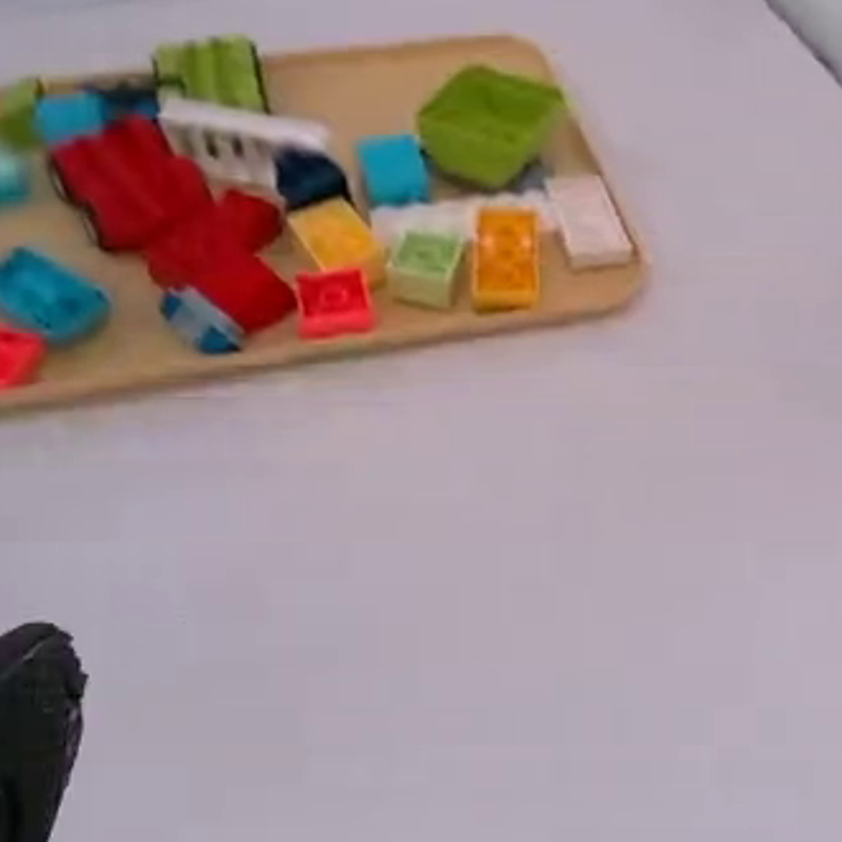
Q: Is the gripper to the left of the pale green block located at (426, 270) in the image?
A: No
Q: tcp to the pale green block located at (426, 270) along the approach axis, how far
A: Roughly 14.7 in
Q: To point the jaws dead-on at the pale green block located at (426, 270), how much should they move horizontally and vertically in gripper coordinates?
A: Left by 2.6 in / down by 4.8 in
